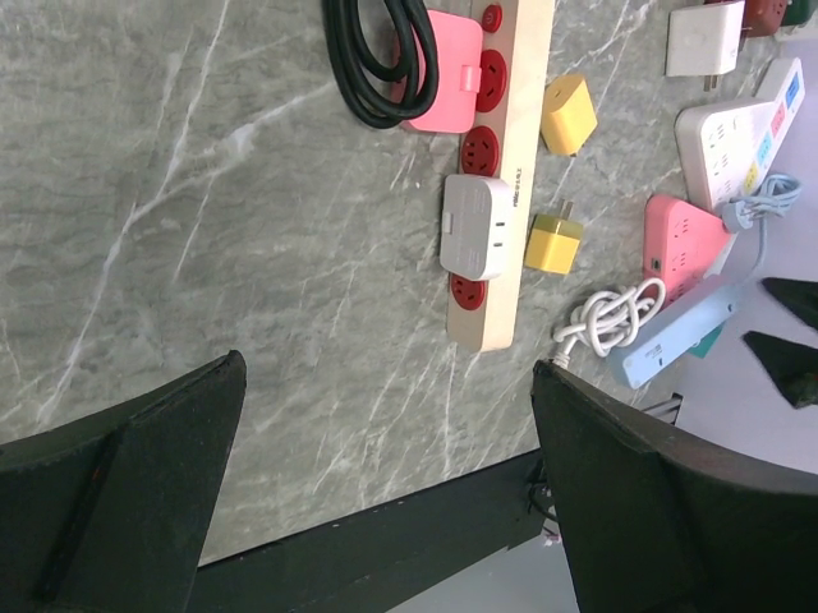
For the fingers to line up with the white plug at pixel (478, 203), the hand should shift 48 millimetres to the right.
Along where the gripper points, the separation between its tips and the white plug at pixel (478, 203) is 165 millimetres.
